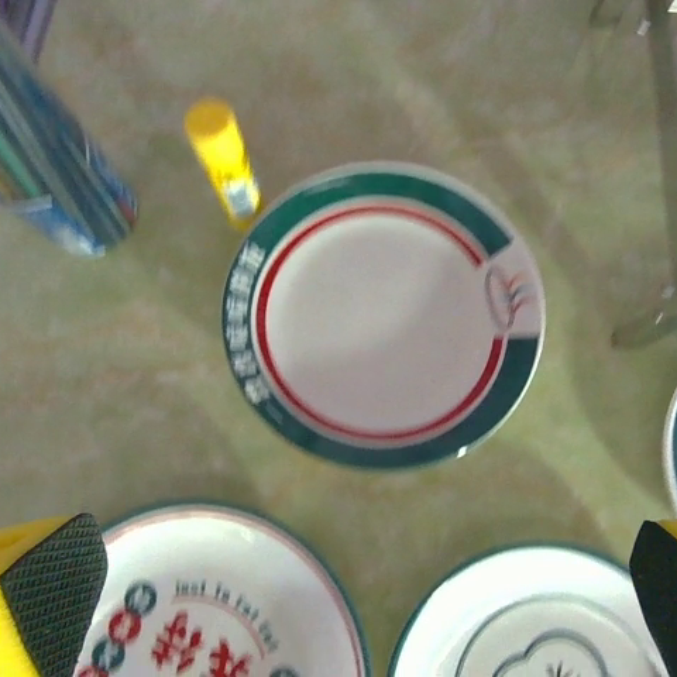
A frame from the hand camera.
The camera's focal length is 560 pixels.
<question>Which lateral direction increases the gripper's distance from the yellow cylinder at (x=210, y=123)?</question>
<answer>right</answer>
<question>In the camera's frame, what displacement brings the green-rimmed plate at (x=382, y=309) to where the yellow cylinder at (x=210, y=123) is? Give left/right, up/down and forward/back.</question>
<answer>left by 9.2 centimeters / up by 9.3 centimeters / back by 7.6 centimeters</answer>
